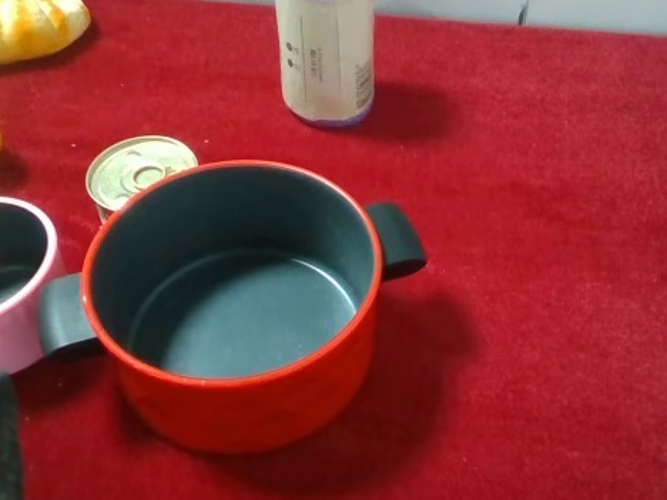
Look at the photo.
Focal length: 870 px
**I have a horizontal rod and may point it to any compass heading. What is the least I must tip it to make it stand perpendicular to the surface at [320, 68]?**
~1 deg

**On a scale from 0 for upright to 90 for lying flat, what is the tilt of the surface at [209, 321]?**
~89 deg

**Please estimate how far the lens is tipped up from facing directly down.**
~42 deg

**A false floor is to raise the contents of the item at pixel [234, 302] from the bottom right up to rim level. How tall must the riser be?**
~0.066 m

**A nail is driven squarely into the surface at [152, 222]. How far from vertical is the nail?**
~86 deg

